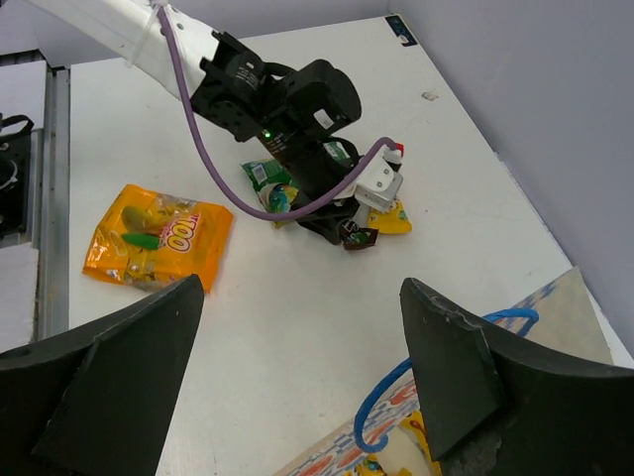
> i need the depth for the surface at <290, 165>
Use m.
0.430 m
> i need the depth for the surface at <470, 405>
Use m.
0.084 m
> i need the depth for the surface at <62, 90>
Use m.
0.726 m
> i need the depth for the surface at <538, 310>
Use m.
0.247 m
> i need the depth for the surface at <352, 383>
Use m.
0.479 m
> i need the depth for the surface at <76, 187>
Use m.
0.610 m
